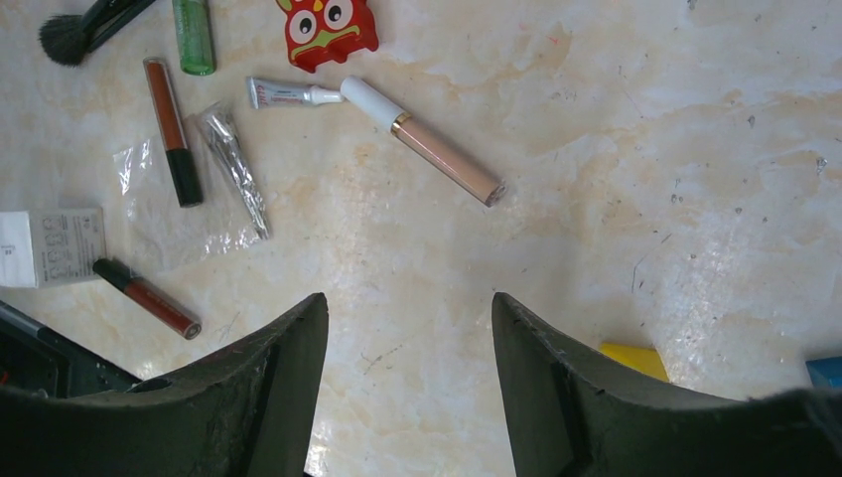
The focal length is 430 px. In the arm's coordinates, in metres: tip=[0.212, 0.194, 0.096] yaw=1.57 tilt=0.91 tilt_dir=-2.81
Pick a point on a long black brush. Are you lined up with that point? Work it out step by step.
Long black brush: at (69, 37)
Spot straight below the gripper: (474, 277)
Offset right in the image: about -0.300 m
Offset up in the image: about 0.166 m
Image right, in the arm's axes = (cos(yaw), sin(yaw)) = (cos(1.57), sin(1.57)) = (0.001, 1.000)
Image up, in the arm's axes = (-sin(yaw), cos(yaw)) = (-1.000, 0.001)
Move = offset right * image right + offset up * image up = -0.300 * (0.001, 1.000) + 0.166 * (-1.000, 0.001) = (-0.166, -0.300) m
Goal = tip + move = (0.212, 0.194) + (-0.166, -0.300) = (0.046, -0.106) m
Distance to move = sqrt((-0.166)^2 + (-0.300)^2) = 0.343 m
Lined up (within 0.02 m)? 0.343 >= 0.02, so no
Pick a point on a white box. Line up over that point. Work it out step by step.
White box: at (51, 238)
Spot straight below the gripper: (474, 277)
Offset right in the image: about -0.299 m
Offset up in the image: about 0.017 m
Image right, in the arm's axes = (cos(yaw), sin(yaw)) = (cos(1.57), sin(1.57)) = (0.001, 1.000)
Image up, in the arm's axes = (-sin(yaw), cos(yaw)) = (-1.000, 0.001)
Move = offset right * image right + offset up * image up = -0.299 * (0.001, 1.000) + 0.017 * (-1.000, 0.001) = (-0.017, -0.299) m
Goal = tip + move = (0.212, 0.194) + (-0.017, -0.299) = (0.195, -0.105) m
Distance to move = sqrt((-0.017)^2 + (-0.299)^2) = 0.299 m
Already lined up (within 0.02 m)? 0.299 >= 0.02, so no
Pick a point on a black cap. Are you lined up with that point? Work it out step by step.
Black cap: at (180, 158)
Spot straight below the gripper: (474, 277)
Offset right in the image: about -0.200 m
Offset up in the image: about 0.072 m
Image right, in the arm's axes = (cos(yaw), sin(yaw)) = (cos(1.57), sin(1.57)) = (0.001, 1.000)
Image up, in the arm's axes = (-sin(yaw), cos(yaw)) = (-1.000, 0.001)
Move = offset right * image right + offset up * image up = -0.200 * (0.001, 1.000) + 0.072 * (-1.000, 0.001) = (-0.072, -0.200) m
Goal = tip + move = (0.212, 0.194) + (-0.072, -0.200) = (0.140, -0.006) m
Distance to move = sqrt((-0.072)^2 + (-0.200)^2) = 0.213 m
Lined up (within 0.02 m)? 0.213 >= 0.02, so no
